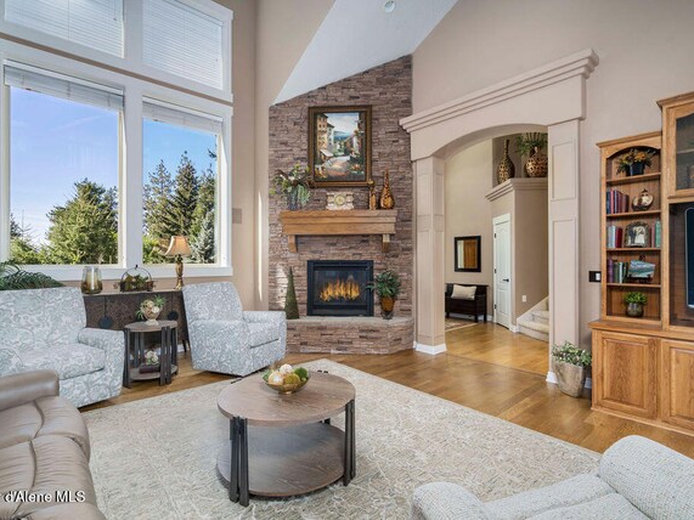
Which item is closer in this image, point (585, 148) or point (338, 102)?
point (585, 148)

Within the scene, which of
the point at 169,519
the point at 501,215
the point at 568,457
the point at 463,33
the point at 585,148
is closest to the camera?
the point at 169,519

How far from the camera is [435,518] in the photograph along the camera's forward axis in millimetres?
1068

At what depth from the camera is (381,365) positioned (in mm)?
4743

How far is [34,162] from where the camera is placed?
14.1 feet

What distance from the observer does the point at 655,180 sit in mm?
3451

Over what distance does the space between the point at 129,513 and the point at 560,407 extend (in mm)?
3234

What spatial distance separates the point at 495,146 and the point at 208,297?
654 centimetres

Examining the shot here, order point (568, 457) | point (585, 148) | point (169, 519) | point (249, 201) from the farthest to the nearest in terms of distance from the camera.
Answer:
point (249, 201) → point (585, 148) → point (568, 457) → point (169, 519)

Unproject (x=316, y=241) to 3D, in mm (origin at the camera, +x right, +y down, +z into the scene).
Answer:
(-449, -275, 5874)

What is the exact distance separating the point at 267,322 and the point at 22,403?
256 centimetres

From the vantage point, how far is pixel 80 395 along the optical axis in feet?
10.4

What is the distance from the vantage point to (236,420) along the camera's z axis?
80.6 inches

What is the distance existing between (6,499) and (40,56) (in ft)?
15.1

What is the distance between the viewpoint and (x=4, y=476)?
1449mm

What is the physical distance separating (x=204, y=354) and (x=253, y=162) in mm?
3121

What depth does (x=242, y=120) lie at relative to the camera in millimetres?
5970

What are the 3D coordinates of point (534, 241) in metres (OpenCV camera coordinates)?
(3.48, -0.35, 7.46)

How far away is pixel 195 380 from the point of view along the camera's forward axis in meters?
4.13

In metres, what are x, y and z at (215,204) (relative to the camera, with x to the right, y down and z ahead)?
(-1.90, -0.80, 5.79)

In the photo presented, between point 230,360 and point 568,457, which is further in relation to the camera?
point 230,360

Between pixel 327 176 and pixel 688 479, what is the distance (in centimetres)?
515

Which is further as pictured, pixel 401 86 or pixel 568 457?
pixel 401 86
